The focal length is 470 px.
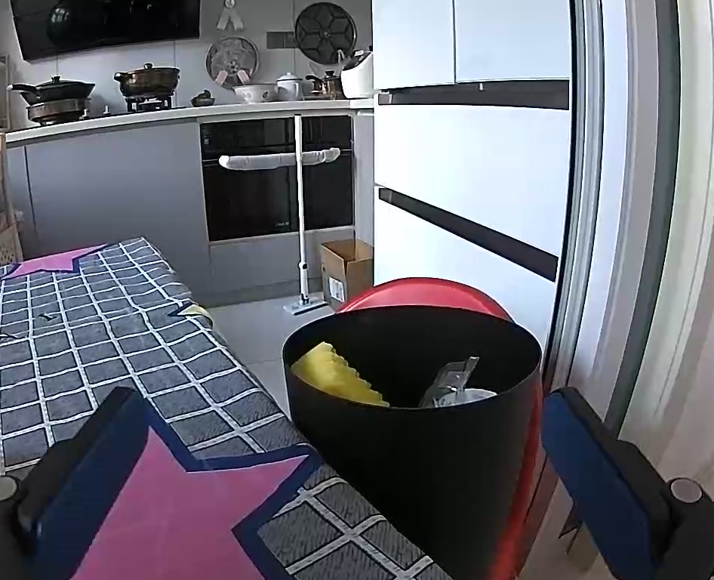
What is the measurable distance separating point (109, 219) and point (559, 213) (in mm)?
1489

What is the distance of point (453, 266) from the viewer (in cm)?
102.3

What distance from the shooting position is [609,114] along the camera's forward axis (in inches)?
16.80

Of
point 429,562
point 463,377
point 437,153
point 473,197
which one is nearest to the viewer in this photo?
point 429,562

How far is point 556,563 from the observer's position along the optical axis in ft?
2.327

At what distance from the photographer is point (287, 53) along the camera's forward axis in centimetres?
204.0

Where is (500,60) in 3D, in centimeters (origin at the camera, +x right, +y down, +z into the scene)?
(26.3, -40.9, 74.0)

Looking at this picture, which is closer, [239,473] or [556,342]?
[239,473]

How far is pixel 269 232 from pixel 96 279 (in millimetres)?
1226

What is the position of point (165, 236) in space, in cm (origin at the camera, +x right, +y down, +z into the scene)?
(-71.3, -19.2, 162.6)

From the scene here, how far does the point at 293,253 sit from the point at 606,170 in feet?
4.885

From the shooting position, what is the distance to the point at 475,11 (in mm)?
760

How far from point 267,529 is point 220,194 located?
158.3 cm

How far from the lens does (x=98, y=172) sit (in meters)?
1.448

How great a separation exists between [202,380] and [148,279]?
0.278 metres

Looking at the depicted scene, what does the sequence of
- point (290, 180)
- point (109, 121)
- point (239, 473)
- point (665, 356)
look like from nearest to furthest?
point (239, 473) < point (665, 356) < point (109, 121) < point (290, 180)

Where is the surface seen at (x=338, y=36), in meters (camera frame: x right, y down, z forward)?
(-0.087, -1.275, 2.103)

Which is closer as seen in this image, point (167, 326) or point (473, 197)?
point (167, 326)

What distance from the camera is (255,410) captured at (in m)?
0.327

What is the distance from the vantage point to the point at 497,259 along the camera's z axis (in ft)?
2.846

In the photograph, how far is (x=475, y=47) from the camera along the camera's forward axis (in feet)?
2.613

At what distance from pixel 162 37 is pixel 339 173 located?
3.460 feet
